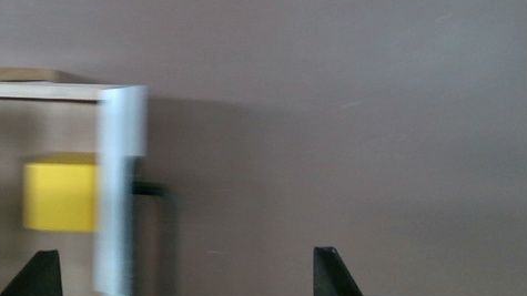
The yellow block sits 16cm from the gripper's fingertips.
